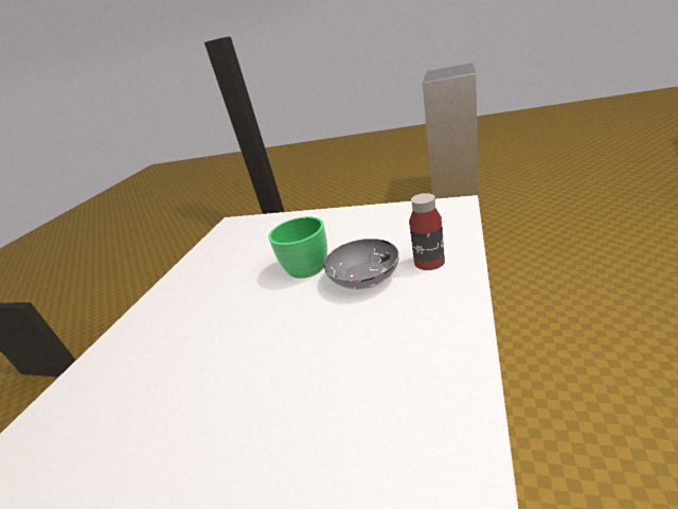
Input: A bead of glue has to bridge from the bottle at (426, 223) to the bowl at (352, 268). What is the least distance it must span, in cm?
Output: 2.0
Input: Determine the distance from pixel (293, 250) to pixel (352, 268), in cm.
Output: 9.0
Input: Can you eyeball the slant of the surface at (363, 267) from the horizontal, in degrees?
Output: 1
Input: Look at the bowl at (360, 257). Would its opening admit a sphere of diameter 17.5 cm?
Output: no
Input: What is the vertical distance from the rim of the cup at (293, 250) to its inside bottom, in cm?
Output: 6.4
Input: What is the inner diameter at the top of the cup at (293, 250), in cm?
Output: 7.6
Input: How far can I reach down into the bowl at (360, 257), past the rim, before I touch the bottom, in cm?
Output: 2.9
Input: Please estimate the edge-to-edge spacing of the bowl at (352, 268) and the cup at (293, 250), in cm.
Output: 1.0
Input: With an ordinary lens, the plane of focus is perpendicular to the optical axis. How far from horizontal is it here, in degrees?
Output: 60
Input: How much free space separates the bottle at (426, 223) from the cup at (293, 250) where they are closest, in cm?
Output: 12.3
